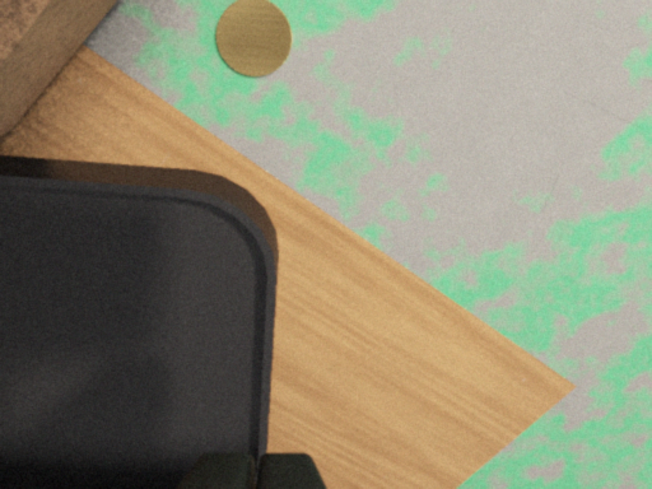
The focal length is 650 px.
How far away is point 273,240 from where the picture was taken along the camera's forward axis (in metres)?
0.212

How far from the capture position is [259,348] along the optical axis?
0.787ft

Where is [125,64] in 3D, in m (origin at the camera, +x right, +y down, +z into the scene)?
(-0.061, -0.055, 0.195)

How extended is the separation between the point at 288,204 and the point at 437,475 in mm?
140

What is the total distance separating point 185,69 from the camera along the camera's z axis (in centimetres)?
19.6

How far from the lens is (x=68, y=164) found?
0.205 m

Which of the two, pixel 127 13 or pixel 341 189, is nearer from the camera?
pixel 127 13

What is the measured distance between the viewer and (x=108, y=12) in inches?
7.42

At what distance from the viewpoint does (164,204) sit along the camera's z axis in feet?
0.699

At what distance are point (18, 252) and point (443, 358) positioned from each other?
0.158 m

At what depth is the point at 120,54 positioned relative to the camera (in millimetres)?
194

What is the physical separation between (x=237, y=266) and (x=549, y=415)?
0.141m

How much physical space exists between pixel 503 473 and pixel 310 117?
0.175 metres

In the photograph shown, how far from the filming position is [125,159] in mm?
209

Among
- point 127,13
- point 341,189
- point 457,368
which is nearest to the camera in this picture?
point 127,13

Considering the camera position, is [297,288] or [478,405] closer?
[297,288]

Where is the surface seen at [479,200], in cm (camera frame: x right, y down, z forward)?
(5.2, -1.5, 21.7)
